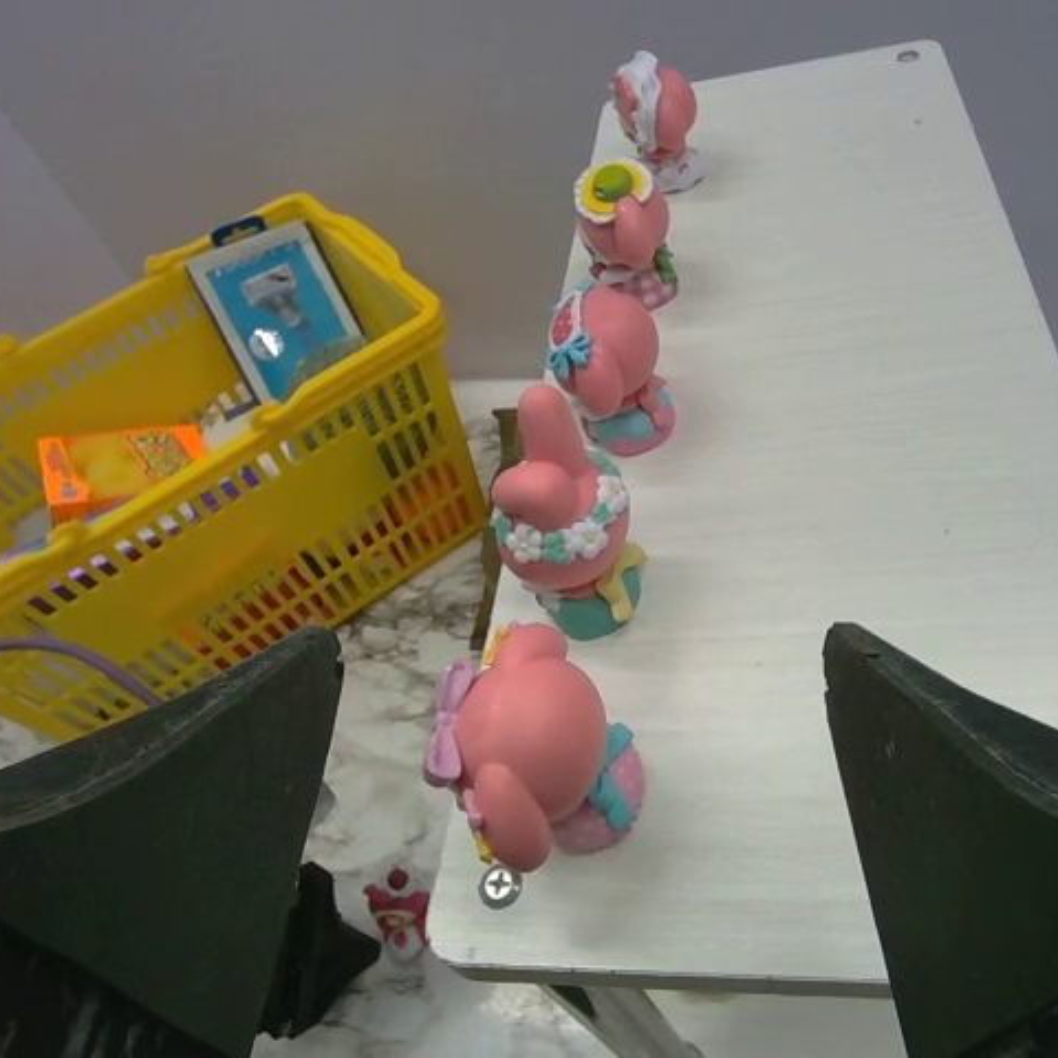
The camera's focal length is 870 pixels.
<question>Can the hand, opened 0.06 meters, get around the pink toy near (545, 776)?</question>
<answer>yes</answer>
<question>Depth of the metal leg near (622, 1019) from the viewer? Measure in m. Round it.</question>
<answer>0.34</answer>
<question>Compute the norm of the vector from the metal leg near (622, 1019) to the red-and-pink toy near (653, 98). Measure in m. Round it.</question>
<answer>0.40</answer>
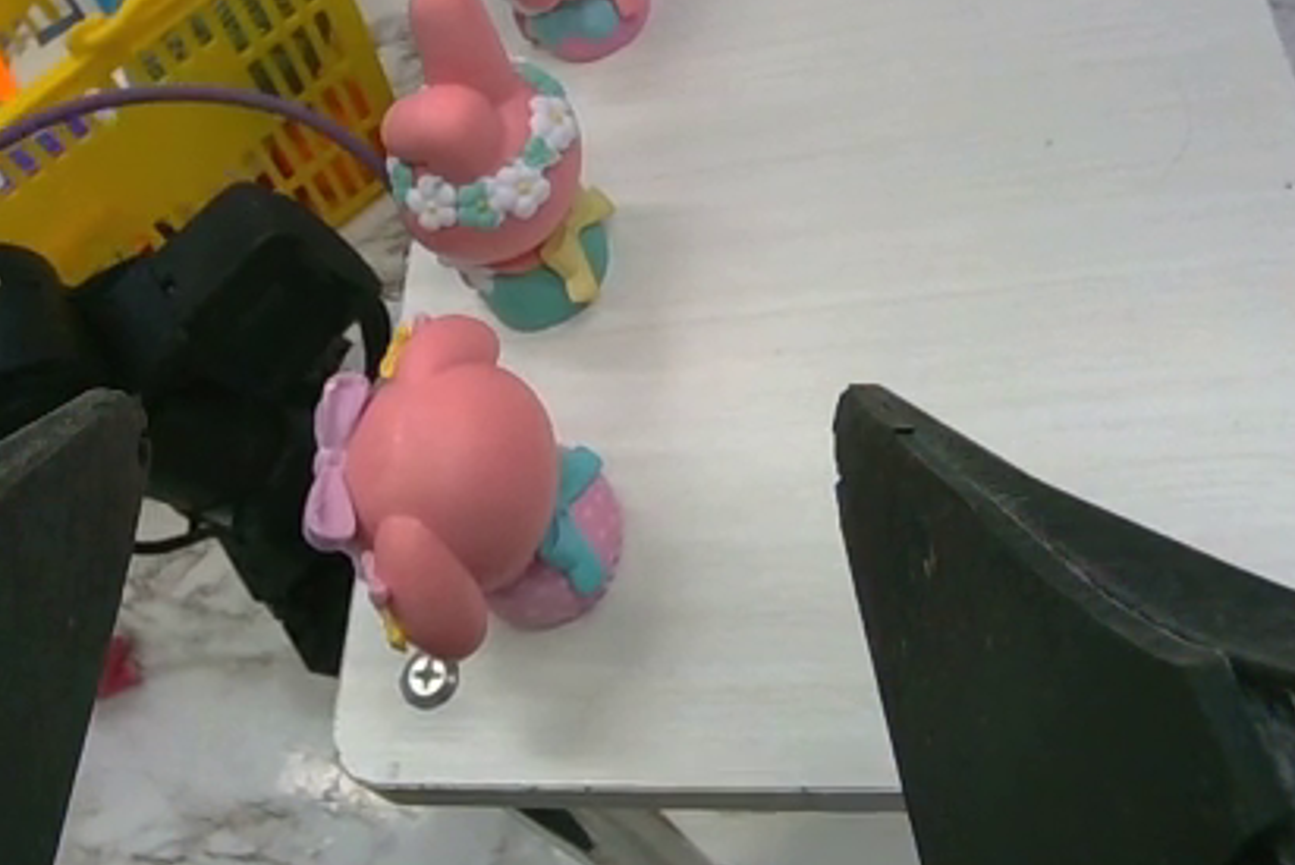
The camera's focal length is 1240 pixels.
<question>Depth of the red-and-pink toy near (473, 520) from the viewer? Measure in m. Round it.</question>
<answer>0.20</answer>
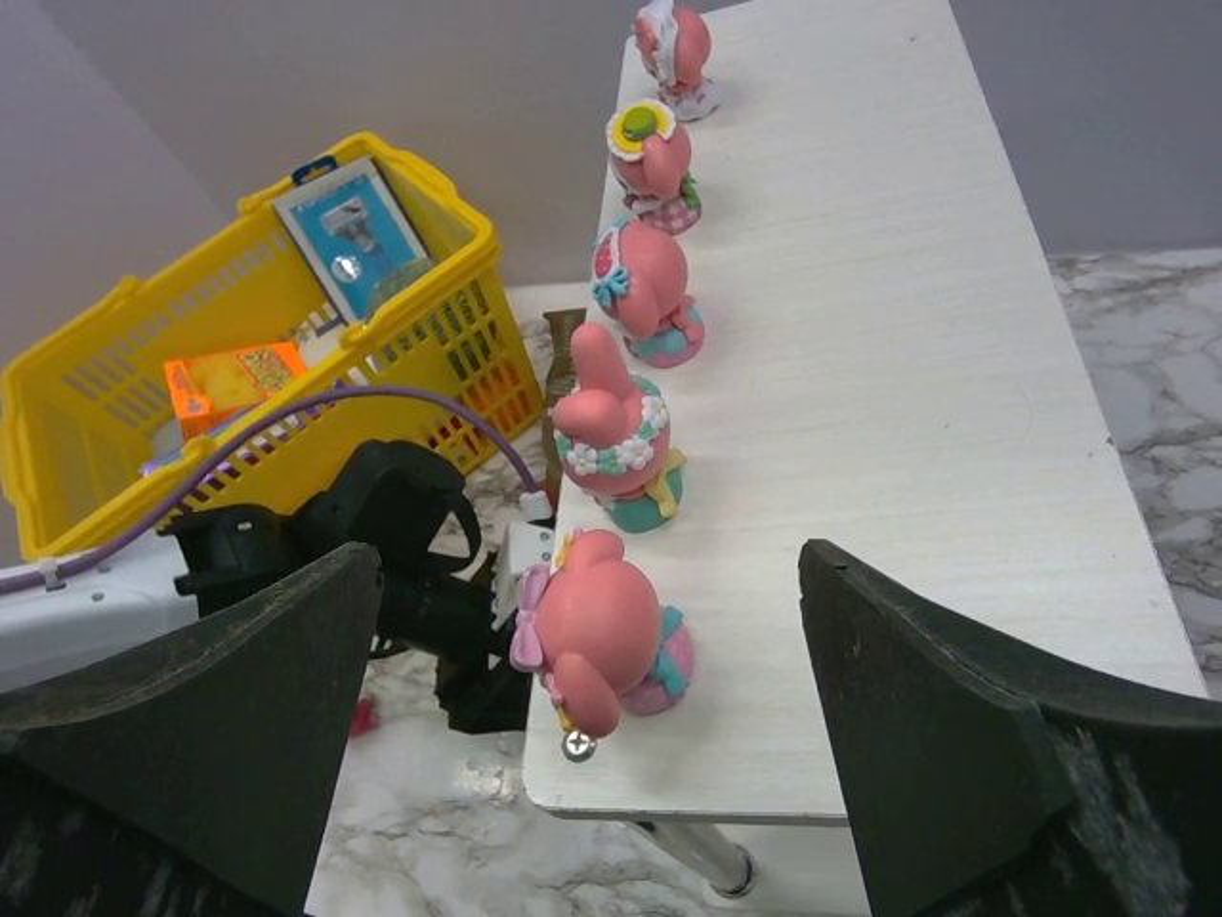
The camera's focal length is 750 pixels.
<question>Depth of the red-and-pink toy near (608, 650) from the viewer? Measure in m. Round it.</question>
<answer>0.20</answer>
